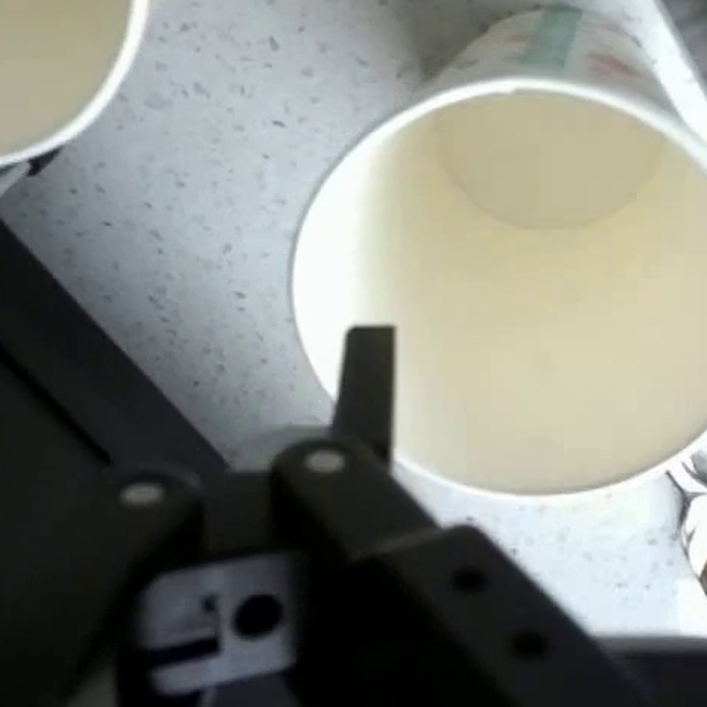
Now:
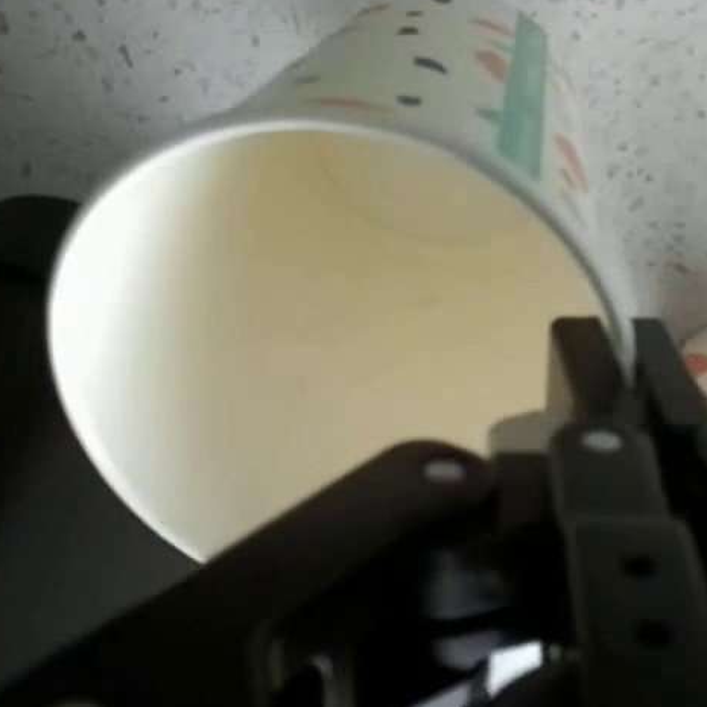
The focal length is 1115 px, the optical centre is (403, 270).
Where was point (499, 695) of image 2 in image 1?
on the gripper
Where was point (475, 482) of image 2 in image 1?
on the gripper
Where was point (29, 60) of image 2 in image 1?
out of view
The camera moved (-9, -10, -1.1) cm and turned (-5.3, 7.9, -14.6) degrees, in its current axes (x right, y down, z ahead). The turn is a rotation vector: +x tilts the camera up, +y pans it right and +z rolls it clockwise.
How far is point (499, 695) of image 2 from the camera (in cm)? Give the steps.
Match in image 1: it moves with the camera, so can't triangulate
Depth by eye ≈ 9.2 cm
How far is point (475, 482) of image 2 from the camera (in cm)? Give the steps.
Match in image 1: it moves with the camera, so can't triangulate
Depth by eye ≈ 11.9 cm
